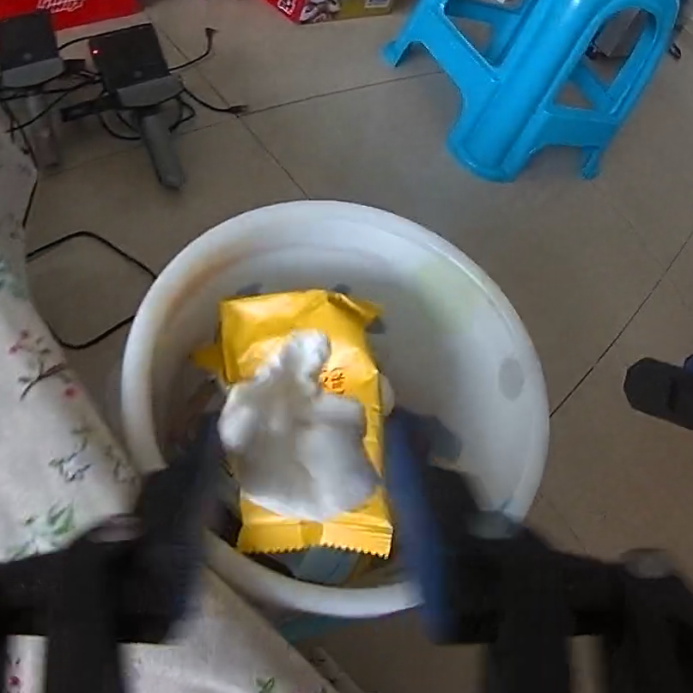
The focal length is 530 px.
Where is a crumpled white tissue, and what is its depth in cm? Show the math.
Position in the image: (297, 402)
Edges: (267, 363), (328, 518)
Span in the image = sqrt((328 - 267)^2 + (518 - 363)^2) = 167 px
Real span: about 4.4 cm
Depth = focal length * real span / span in the image = 530 * 4.4 / 167 = 14.0 cm
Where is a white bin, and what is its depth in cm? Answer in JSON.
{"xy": [495, 306], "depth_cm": 24.8}
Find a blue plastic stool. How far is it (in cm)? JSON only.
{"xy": [555, 32], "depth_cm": 63.1}
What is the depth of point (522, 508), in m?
0.195
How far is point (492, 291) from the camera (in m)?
0.250
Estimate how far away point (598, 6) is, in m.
0.584
